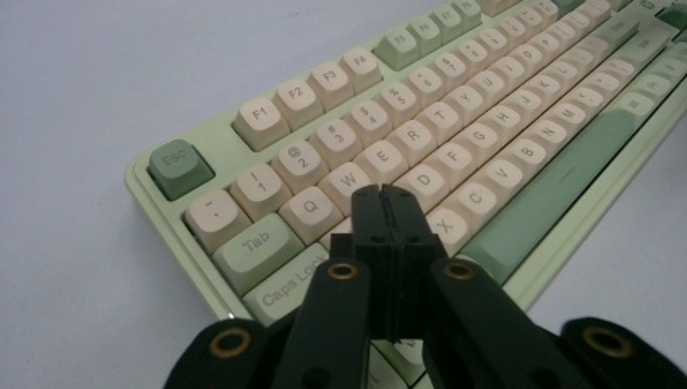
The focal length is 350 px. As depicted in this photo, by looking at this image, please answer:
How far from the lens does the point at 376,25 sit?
0.255 meters

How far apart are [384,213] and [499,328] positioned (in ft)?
0.125

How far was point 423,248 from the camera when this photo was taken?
2.93 inches

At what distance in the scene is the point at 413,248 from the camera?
74mm

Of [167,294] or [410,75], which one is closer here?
[167,294]

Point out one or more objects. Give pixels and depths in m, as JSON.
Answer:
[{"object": "keyboard", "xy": [486, 104], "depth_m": 0.173}]

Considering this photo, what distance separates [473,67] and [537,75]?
1.43 inches

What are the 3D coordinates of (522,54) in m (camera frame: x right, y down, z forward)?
(0.098, -0.077, 0.191)

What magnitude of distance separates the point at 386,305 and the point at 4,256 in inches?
6.58

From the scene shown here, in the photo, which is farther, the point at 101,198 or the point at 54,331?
the point at 101,198

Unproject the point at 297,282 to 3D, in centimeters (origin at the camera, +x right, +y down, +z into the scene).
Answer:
(-1.5, 2.9, 11.5)

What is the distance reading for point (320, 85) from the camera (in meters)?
0.158

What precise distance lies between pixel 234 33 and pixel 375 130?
0.496 feet

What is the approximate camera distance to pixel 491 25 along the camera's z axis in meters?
0.210

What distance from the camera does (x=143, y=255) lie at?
0.150 m

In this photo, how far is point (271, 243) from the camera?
0.121m

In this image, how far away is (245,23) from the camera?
0.248 meters

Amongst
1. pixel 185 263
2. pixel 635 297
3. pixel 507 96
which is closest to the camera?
pixel 185 263
